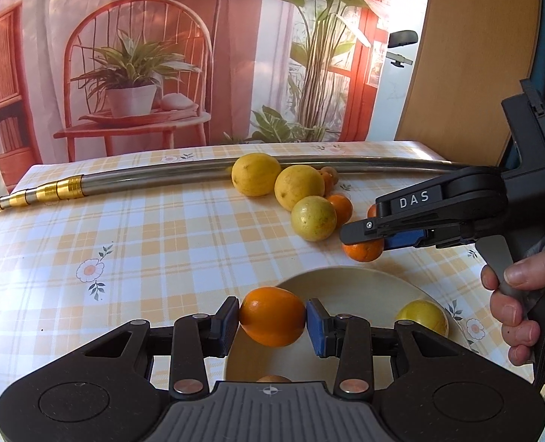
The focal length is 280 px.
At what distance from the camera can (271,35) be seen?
24.33 inches

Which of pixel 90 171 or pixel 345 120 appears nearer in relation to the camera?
pixel 90 171

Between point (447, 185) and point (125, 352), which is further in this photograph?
point (447, 185)

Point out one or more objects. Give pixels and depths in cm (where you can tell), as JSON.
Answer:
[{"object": "cream plate", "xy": [352, 283], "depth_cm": 23.4}, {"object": "yellow fruit", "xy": [423, 317]}, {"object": "orange", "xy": [273, 316], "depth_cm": 12.9}, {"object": "long metal pole", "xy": [156, 180], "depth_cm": 34.6}]

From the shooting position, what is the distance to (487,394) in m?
0.043

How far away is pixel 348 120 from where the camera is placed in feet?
2.670

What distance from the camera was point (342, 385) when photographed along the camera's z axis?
0.058 m

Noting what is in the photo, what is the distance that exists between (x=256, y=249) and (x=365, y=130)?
0.722 m

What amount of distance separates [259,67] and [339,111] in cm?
27.4

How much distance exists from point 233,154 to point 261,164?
0.143 metres

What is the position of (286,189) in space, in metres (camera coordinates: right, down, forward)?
(0.016, -0.034, 0.310)

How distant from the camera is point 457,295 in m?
0.254

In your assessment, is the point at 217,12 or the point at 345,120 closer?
the point at 217,12

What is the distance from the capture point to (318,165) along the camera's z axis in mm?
405

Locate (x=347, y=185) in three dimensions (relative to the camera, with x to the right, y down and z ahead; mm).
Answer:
(113, -55, 411)

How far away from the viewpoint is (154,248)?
10.53 inches

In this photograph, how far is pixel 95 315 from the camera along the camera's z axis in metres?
0.195

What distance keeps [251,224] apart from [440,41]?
2.236ft
